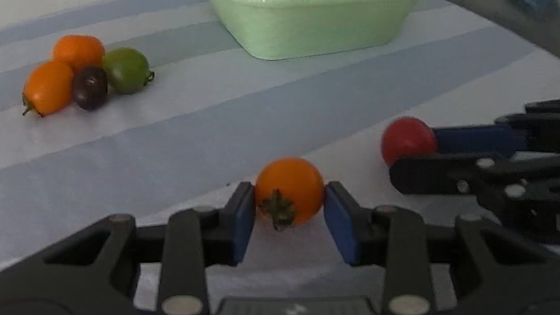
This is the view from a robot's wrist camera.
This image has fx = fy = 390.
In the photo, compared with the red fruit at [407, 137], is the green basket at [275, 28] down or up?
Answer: Up.
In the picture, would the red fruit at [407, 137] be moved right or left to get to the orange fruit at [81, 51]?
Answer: Left.
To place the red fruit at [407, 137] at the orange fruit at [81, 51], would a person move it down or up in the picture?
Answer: Up.
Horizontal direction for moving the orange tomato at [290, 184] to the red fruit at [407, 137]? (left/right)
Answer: Right.
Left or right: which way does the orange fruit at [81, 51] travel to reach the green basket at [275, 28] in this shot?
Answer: Right.
